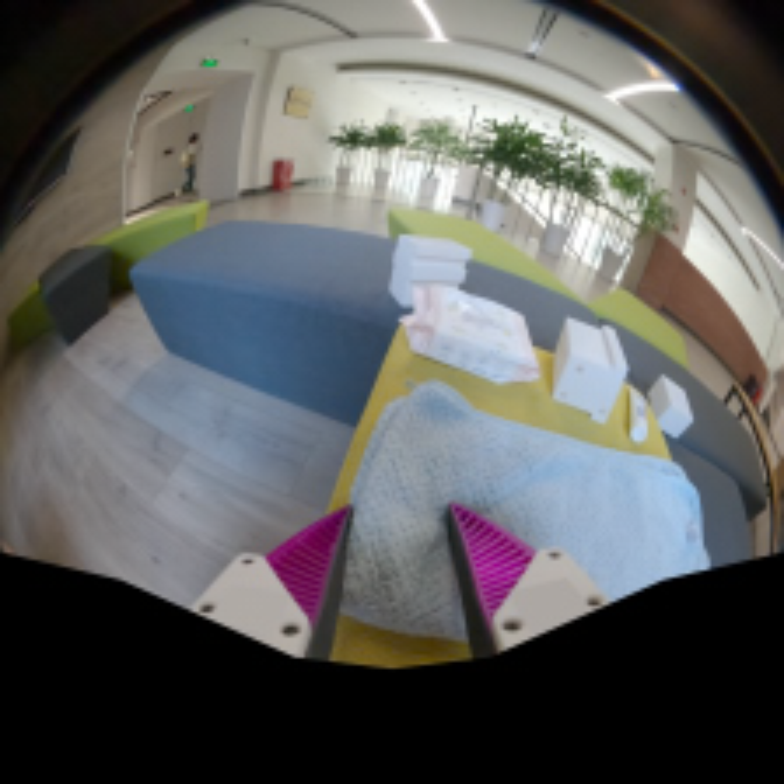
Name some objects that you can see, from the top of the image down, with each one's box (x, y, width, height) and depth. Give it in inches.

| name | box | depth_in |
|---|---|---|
| green potted plant | [542, 116, 60, 140] | 98.6 |
| green potted plant | [410, 119, 52, 84] | 164.7 |
| green potted plant | [472, 119, 74, 112] | 102.3 |
| green potted plant | [329, 122, 42, 64] | 178.7 |
| green potted plant | [368, 122, 38, 74] | 174.1 |
| red fire extinguisher box | [273, 158, 21, 34] | 150.4 |
| green upholstered bench | [388, 206, 193, 95] | 38.5 |
| blue upholstered bench | [130, 220, 468, 204] | 20.7 |
| white box | [396, 234, 76, 28] | 17.7 |
| white box | [388, 266, 78, 42] | 19.4 |
| white tissue pack | [399, 284, 140, 101] | 12.2 |
| white box | [553, 318, 73, 106] | 10.8 |
| light blue towel | [343, 382, 367, 258] | 6.8 |

